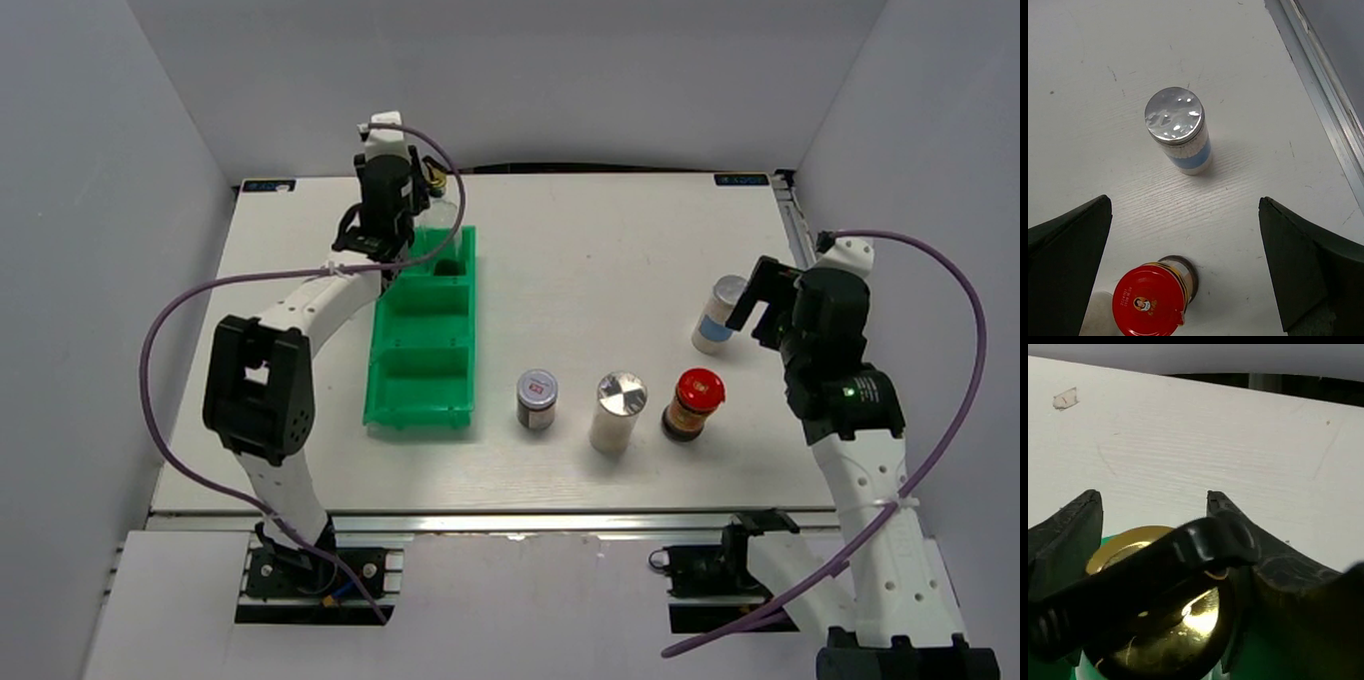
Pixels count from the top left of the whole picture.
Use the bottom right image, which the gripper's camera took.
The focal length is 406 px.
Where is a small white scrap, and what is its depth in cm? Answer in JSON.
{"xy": [1065, 399], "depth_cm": 42.8}
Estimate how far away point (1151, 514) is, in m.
0.375
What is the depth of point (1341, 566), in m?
0.363
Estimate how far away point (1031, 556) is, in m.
0.085
